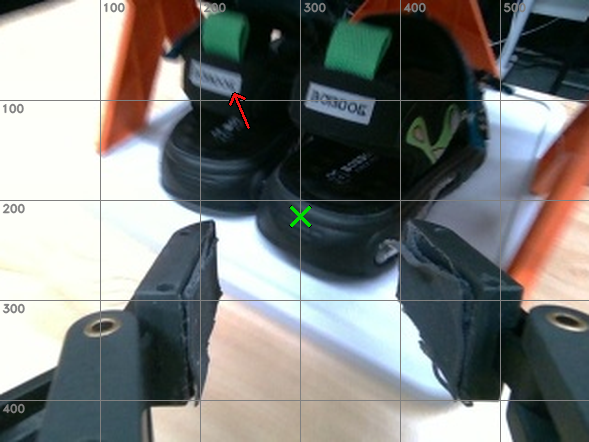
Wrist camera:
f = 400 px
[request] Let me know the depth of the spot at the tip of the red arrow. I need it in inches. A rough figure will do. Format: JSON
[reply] {"estimate_in": 8}
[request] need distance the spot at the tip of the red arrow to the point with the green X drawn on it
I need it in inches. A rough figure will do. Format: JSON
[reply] {"estimate_in": 3}
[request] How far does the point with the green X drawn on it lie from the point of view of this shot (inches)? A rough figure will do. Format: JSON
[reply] {"estimate_in": 7}
